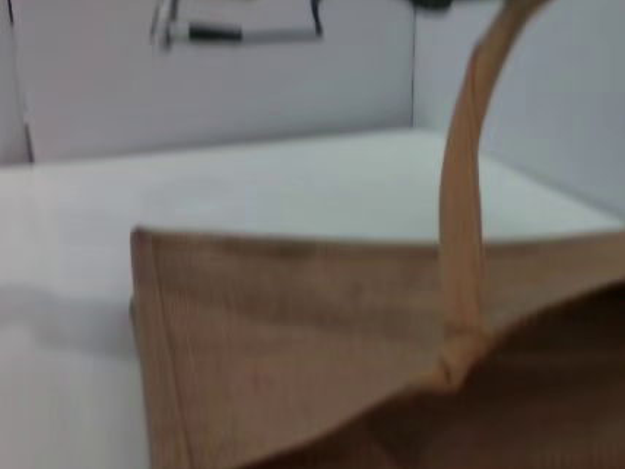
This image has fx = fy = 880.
camera-to-point (32, 18) distance:
30.2 in
point (342, 104) or point (25, 40) nearer camera:
Point (25, 40)
depth at point (44, 50):
30.6 in
point (111, 19) distance from viewpoint:
31.1 in
sensor-to-point (50, 127) distance:
31.4 in
line length point (342, 104) to point (50, 127):
10.9 in
